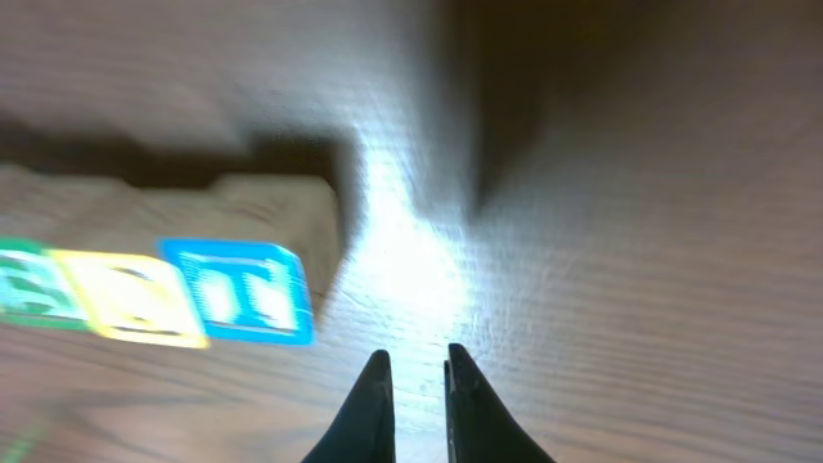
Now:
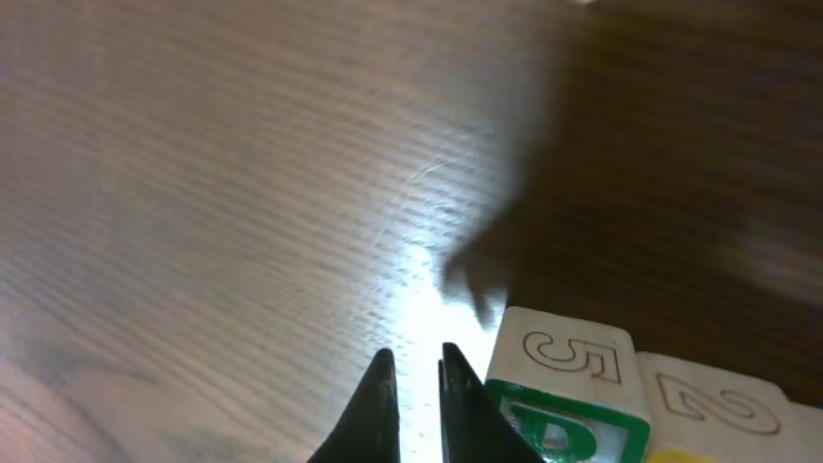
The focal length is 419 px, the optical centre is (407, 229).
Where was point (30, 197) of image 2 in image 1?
out of view
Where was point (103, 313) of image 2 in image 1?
out of view
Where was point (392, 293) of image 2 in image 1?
out of view
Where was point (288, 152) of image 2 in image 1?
out of view
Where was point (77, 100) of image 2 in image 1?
out of view
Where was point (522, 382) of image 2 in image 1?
out of view
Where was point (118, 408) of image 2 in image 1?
out of view
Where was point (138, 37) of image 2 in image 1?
out of view
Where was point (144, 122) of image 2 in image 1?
out of view
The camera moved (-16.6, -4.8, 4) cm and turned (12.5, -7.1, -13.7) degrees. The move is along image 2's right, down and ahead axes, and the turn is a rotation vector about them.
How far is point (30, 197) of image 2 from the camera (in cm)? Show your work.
Match in image 1: out of view, so can't triangulate
Estimated depth ≈ 16.8 cm
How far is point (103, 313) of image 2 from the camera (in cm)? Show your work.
Match in image 1: out of view, so can't triangulate
Estimated depth ≈ 17.3 cm
